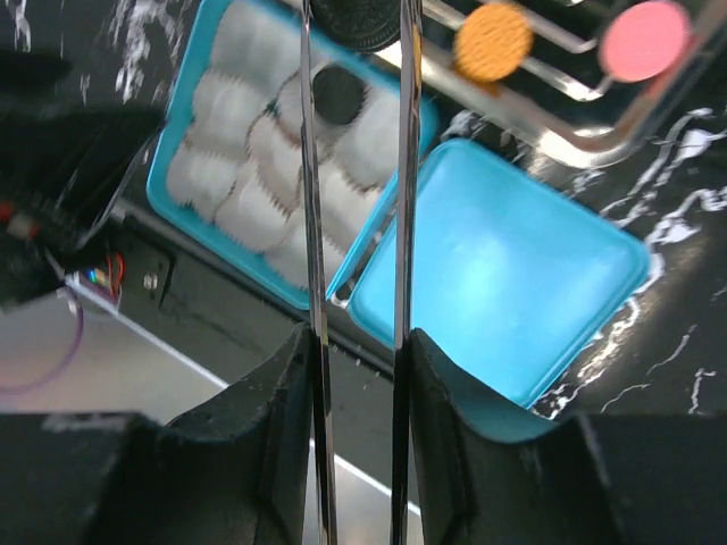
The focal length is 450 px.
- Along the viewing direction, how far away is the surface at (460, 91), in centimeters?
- The depth is 32.5cm.
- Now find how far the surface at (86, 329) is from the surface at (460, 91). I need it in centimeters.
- 50.7cm or so.
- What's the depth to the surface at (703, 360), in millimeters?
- Close to 343mm.
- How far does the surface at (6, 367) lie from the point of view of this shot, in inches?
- Maybe 24.2in.
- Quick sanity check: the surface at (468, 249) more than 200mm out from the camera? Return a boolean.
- True
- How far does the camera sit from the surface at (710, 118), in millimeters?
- About 291mm from the camera.
